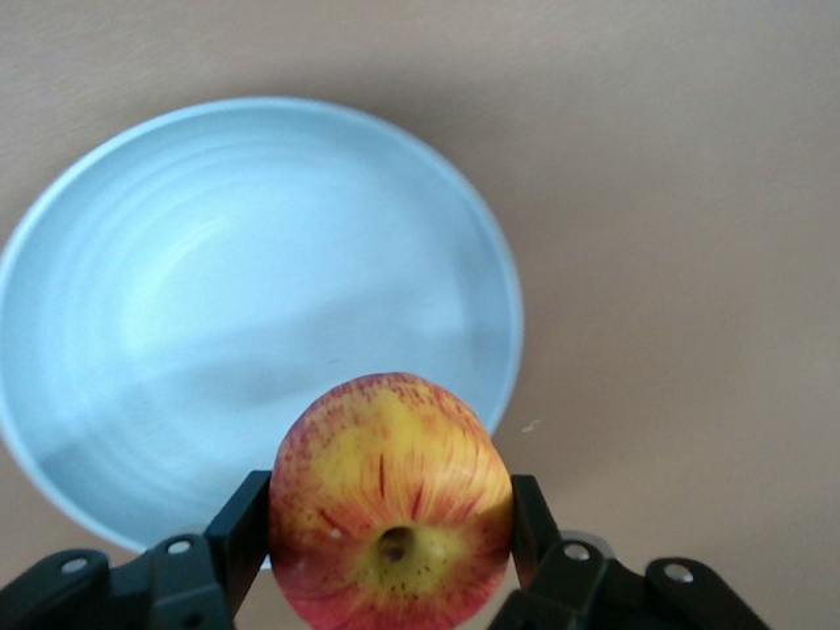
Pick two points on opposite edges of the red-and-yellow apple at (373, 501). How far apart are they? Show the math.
True span ~ 6.3 cm
Edges: (269, 501), (512, 501)
Span in the image = 512 - 269 = 243 px
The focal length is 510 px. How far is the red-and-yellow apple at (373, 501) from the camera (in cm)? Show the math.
Distance from the camera = focal length * true span / span in the image = 510 * 6.3 / 243 = 13.2 cm
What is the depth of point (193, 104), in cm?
18.5
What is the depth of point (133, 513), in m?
0.211
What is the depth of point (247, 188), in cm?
19.5
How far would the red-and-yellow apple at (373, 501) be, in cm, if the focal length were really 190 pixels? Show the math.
Distance from the camera = focal length * true span / span in the image = 190 * 6.3 / 243 = 4.9 cm
